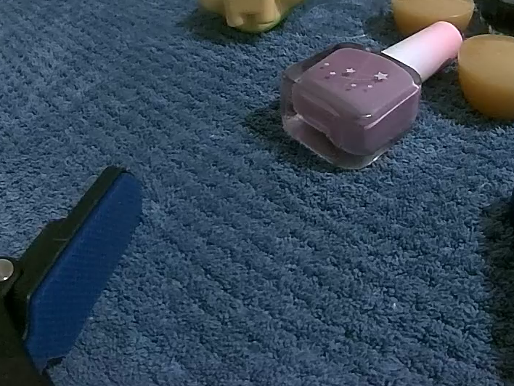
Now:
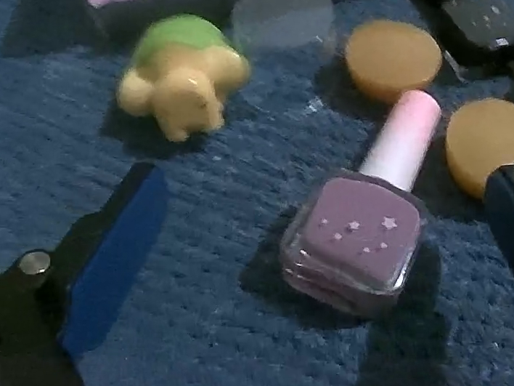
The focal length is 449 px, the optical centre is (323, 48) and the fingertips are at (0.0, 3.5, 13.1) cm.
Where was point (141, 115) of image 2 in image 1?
[213, 12]
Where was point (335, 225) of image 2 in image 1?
[333, 68]
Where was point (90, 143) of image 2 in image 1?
[165, 29]
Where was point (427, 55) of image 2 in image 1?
[461, 5]
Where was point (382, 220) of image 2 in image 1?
[376, 73]
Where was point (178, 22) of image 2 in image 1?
out of view
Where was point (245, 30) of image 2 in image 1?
out of view
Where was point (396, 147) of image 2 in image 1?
[412, 47]
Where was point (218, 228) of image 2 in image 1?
[243, 87]
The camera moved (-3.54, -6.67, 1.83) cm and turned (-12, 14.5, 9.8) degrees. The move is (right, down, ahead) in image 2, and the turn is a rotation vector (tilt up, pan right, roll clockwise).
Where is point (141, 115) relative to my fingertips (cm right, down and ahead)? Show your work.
Match in image 1: (213, 12)
Lens distortion: large, but it has little effect on this depth
With the camera's turn undone = (213, 12) rotated by (12, -14.5, -9.8) degrees = (60, -62)
Parallax in y = -62 - 115 = -177 px
Pixels from centre = -62 - 48 = -110 px
Depth = (focal length · move down - pixels from centre · move ahead) / parallax = (449 · (-6.67) - (-110) · 1.83) / (-177) = (-2994.83 - (-201.3)) / (-177) = -2793.53 / (-177) = 15.8 cm
Right of the camera ≈ -6.9 cm
Down from the camera ≈ 2.5 cm
From the fingertips = (right, down, depth) - fingertips = (-6.9, 2.5, 15.8) - (0.0, 3.5, 13.1) = (-6.9, -1.0, 2.7) cm
Is that point where the fingertips would close? no
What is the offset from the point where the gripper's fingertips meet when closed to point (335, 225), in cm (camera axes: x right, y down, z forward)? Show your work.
Match in image 1: (333, 68)
Lens distortion: small
With the camera's turn undone = (333, 68) rotated by (12, -14.5, -9.8) degrees = (212, -20)
Parallax in y = -20 - 225 = -245 px
Pixels from centre = -20 - 48 = -68 px
Depth = (focal length · move down - pixels from centre · move ahead) / parallax = (449 · (-6.67) - (-68) · 1.83) / (-245) = (-2994.83 - (-124.44)) / (-245) = -2870.39 / (-245) = 11.7 cm
Right of the camera ≈ 0.3 cm
Down from the camera ≈ 4.9 cm
From the fingertips = (right, down, depth) - fingertips = (0.3, 4.9, 11.7) - (0.0, 3.5, 13.1) = (0.3, 1.4, -1.4) cm
Is that point where the fingertips would close? maybe
